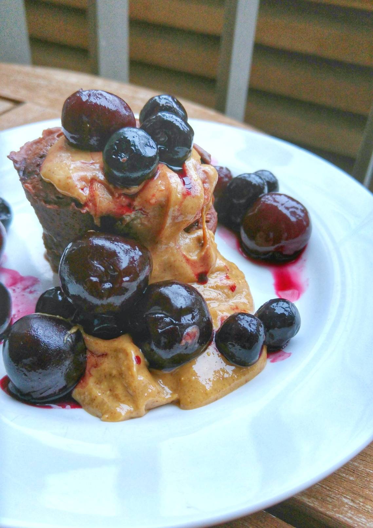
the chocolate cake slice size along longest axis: 60 mm.
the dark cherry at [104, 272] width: 23 mm.
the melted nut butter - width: 43 mm.
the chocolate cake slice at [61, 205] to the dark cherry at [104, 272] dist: 30 mm.
